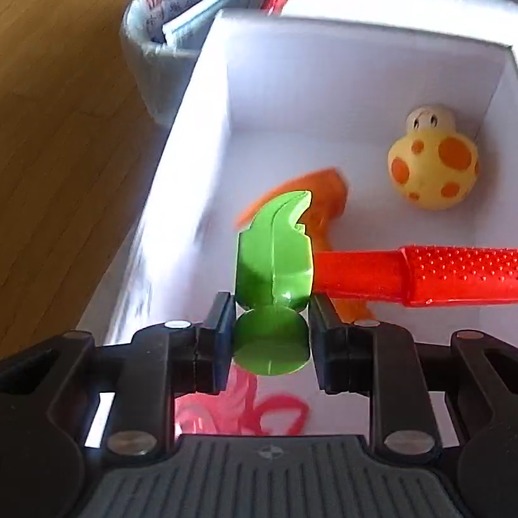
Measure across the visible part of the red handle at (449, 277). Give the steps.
Physical size ~ 2.1 cm
Endpoints: (449, 246), (449, 306)
Size in the image = 306 - 246 = 60 px
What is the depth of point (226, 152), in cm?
34.8
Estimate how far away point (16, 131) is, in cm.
79.1
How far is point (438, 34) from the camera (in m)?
0.270
